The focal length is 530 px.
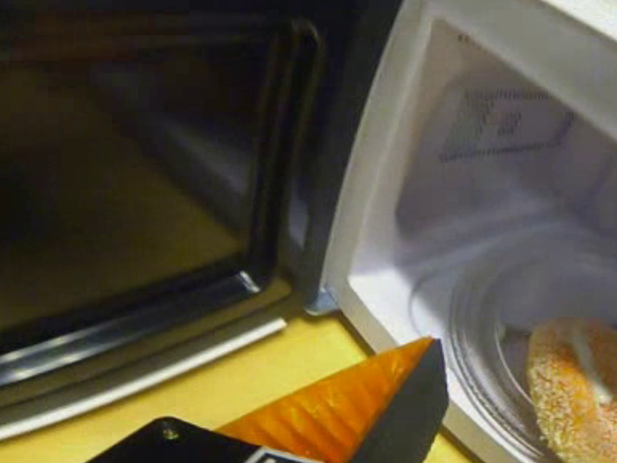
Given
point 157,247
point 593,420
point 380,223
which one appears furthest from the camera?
point 380,223

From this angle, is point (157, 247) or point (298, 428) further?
point (157, 247)

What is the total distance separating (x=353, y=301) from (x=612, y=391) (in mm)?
156

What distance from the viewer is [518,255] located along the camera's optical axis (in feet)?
1.07

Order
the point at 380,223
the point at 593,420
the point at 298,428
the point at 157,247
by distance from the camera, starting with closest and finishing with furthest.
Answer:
the point at 298,428 → the point at 593,420 → the point at 157,247 → the point at 380,223

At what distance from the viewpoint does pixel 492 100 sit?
258mm

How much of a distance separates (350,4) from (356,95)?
5.0 cm

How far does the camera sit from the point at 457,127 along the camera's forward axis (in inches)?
10.12

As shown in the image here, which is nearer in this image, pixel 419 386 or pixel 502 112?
pixel 419 386

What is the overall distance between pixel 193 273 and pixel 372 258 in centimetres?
10.6

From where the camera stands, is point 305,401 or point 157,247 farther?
point 157,247

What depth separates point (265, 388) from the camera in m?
0.27

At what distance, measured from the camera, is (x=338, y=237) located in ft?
0.94

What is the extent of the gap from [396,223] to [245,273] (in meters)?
0.09

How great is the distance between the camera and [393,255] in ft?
0.99

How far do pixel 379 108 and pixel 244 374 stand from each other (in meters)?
0.17

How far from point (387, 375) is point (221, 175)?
0.12 metres

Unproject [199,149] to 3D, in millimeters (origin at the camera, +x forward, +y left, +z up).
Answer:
(199, 44, 32)

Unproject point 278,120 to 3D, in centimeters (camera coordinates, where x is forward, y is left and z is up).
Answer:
(21.1, 1.4, 4.9)

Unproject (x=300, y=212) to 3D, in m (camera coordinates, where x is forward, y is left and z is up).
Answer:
(0.254, 0.004, 0.010)

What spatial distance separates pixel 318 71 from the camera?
195mm

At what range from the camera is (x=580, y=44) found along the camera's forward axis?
0.415ft

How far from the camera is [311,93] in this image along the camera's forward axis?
0.666 ft
